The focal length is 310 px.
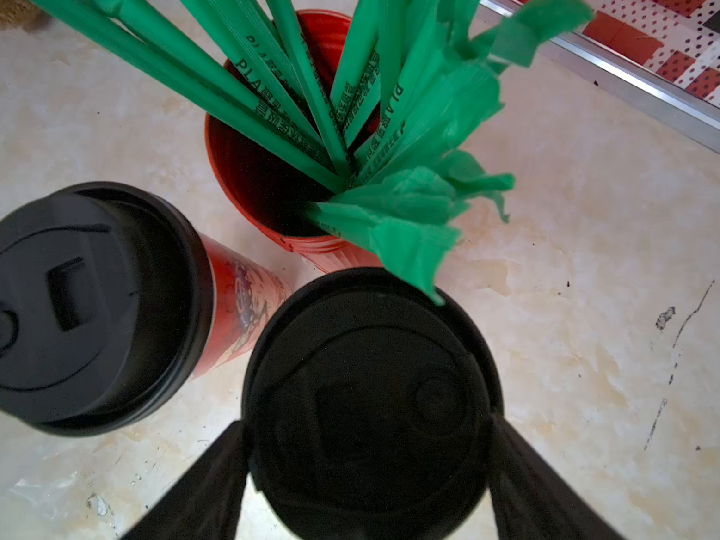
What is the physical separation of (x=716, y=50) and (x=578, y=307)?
0.25 metres

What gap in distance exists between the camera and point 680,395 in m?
0.26

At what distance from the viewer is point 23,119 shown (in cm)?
32.3

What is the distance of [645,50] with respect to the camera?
0.30 meters

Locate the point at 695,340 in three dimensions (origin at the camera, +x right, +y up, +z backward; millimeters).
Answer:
(279, -55, -259)

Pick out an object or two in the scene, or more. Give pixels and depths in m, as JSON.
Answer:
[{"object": "cream-sided cup", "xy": [370, 399], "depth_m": 0.093}]

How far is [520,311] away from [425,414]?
0.21 meters

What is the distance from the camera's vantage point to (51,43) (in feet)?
1.08

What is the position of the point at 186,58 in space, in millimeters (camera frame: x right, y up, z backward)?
(-70, 79, -124)

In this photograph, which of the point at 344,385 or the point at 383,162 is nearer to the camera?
the point at 344,385

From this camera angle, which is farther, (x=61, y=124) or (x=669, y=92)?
(x=61, y=124)

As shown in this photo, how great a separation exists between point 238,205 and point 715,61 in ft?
1.42

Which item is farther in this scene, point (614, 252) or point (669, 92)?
point (669, 92)

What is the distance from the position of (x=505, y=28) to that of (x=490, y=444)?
10.8 centimetres

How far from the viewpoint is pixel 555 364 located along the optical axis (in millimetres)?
263

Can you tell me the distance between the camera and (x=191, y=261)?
0.372ft

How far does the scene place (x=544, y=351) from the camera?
26.5 centimetres

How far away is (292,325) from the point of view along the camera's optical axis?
0.10 meters
